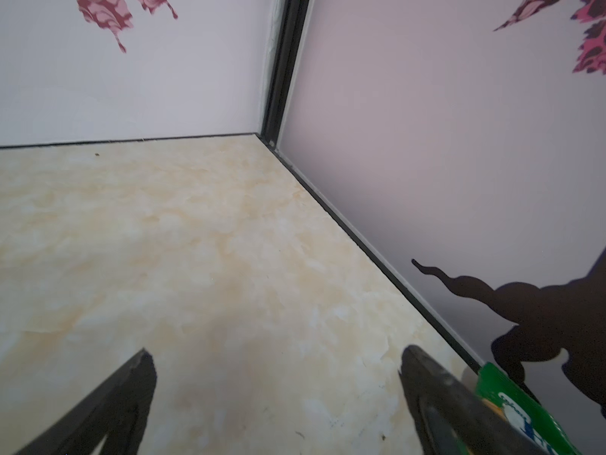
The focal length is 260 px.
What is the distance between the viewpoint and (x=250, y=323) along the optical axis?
234mm

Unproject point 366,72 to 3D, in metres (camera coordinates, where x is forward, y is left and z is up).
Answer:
(0.366, -0.088, 0.208)

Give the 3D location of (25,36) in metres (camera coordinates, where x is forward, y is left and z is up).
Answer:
(0.271, 0.348, 0.224)

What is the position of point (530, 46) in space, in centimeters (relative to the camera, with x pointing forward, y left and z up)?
(24.2, -20.0, 15.1)

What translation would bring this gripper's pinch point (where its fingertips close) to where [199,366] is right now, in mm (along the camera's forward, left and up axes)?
(101, 71, -56)

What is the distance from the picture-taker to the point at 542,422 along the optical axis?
0.756 ft

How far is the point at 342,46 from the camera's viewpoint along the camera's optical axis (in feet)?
1.264

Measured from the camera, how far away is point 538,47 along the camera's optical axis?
238 millimetres

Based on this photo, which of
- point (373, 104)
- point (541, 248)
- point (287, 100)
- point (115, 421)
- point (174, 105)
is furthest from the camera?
point (287, 100)

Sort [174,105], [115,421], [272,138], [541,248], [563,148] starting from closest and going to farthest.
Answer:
[115,421] → [563,148] → [541,248] → [174,105] → [272,138]

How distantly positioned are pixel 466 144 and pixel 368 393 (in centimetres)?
25.8

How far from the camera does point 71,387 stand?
16.2 cm

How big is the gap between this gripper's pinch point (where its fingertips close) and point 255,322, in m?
0.148

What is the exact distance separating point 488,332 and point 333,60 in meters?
0.406

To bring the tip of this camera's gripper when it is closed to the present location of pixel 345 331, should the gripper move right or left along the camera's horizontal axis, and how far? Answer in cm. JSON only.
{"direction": "right", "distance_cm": 5.1}

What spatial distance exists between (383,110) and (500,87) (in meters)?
0.128

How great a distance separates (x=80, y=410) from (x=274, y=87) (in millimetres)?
534

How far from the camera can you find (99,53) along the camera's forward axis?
1.062 feet

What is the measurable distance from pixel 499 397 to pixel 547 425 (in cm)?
3.3

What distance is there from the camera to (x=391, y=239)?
398 millimetres

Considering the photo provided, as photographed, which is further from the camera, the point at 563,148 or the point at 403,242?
the point at 403,242

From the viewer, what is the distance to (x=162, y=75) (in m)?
0.385

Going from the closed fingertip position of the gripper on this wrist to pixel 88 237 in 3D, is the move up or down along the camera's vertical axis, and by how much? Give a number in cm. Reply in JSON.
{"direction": "up", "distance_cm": 3.7}

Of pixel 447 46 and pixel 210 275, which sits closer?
pixel 210 275

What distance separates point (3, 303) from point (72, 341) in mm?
66

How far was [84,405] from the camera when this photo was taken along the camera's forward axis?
2.52 inches
